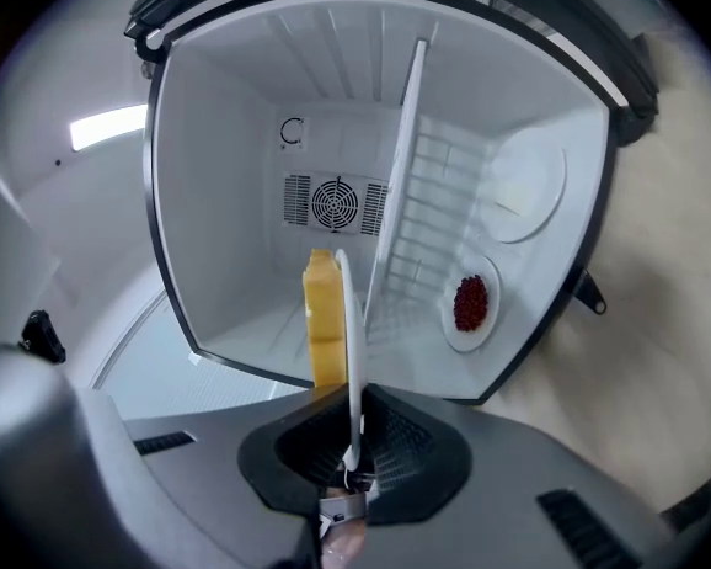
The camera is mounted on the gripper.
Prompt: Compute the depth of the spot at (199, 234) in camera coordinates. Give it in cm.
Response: 19.7 cm

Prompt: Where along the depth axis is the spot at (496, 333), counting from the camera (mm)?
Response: 202 mm

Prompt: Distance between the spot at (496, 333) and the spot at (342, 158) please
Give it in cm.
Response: 35.3 cm

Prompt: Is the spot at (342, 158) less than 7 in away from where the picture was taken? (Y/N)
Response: N

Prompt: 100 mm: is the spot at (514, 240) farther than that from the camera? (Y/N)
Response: Y

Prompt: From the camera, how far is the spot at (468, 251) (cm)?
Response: 30.8 cm

